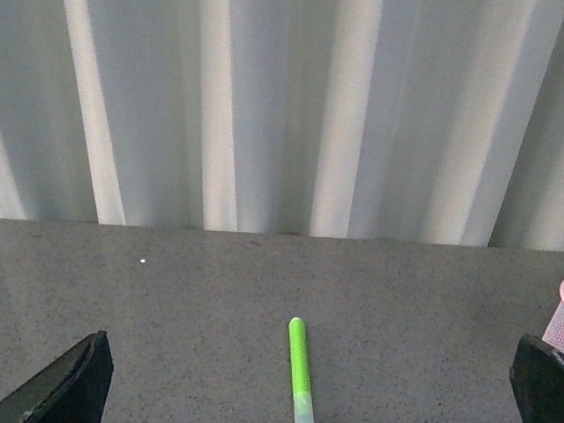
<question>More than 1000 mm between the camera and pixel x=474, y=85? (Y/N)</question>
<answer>N</answer>
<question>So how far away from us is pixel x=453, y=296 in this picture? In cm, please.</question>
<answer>about 57.5 cm</answer>
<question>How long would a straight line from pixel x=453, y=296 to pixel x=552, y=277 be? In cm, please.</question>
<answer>about 15.0 cm</answer>
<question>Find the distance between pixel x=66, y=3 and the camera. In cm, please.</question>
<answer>about 52.6 cm</answer>
